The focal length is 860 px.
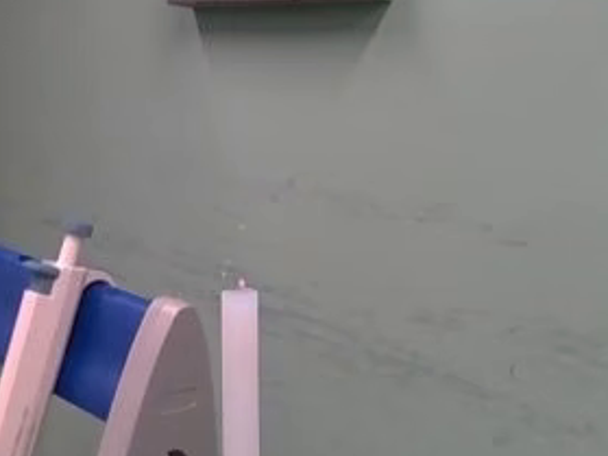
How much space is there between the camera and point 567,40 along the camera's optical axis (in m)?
0.693

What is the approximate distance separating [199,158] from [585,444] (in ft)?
1.542

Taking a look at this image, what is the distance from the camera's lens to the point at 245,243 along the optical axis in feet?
2.933

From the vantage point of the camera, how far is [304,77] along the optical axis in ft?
2.763

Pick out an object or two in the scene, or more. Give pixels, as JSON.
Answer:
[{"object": "stirring rod", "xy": [240, 378]}]

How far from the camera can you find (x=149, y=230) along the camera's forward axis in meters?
0.981

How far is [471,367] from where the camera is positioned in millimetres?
749

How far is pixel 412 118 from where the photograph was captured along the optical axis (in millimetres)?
774

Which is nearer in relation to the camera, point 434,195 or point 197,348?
point 197,348

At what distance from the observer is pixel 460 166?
29.49 inches

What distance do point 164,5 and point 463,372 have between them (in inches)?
20.18

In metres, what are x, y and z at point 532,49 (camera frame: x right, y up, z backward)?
(0.179, 0.142, -0.709)

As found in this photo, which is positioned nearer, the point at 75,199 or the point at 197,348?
the point at 197,348

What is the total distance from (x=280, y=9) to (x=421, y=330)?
0.341 metres

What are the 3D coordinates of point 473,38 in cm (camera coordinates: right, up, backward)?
(14.0, 15.9, -73.8)

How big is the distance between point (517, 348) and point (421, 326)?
8.7 cm

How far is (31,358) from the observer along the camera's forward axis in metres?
0.460

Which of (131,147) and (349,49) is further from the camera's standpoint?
(131,147)
